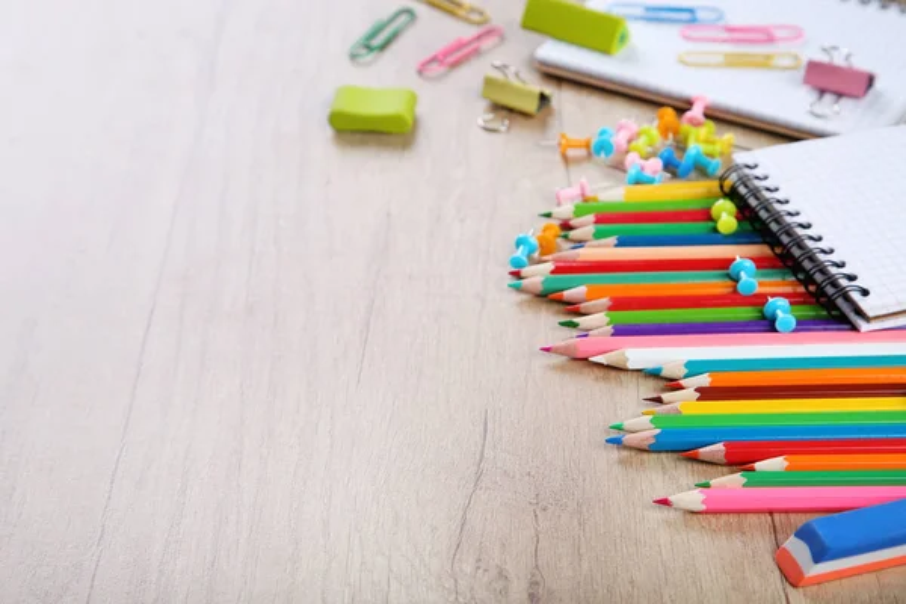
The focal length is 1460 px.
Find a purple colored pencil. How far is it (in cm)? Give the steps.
Pixel: (718, 328)
Edges: (582, 334), (850, 325)
Size in pixels = sqrt((850 - 582)**2 + (334 - 325)**2) = 268 px
Physical size ~ 10.0 cm
Distance from the camera = focal length * physical size / size in pixels = 1460 * 10.0 / 268 = 54.5 cm
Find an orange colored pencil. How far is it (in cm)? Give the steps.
Pixel: (669, 290)
Edges: (548, 296), (799, 284)
Size in pixels = sqrt((799 - 548)**2 + (296 - 284)**2) = 251 px
Physical size ~ 9.5 cm
Distance from the camera = focal length * physical size / size in pixels = 1460 * 9.5 / 251 = 55.3 cm
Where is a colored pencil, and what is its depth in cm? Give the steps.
Pixel: (631, 278)
Edges: (508, 284), (791, 275)
Size in pixels = sqrt((791 - 508)**2 + (284 - 275)**2) = 283 px
Physical size ~ 10.8 cm
Distance from the camera = focal length * physical size / size in pixels = 1460 * 10.8 / 283 = 55.7 cm
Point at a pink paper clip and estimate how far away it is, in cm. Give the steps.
Pixel: (742, 33)
Edges: (680, 33), (802, 33)
Size in pixels = 802 - 680 = 122 px
Physical size ~ 5.5 cm
Distance from the camera = focal length * physical size / size in pixels = 1460 * 5.5 / 122 = 65.8 cm
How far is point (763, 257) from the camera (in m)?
0.57
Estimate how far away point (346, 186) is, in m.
0.61
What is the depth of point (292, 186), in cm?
60.9
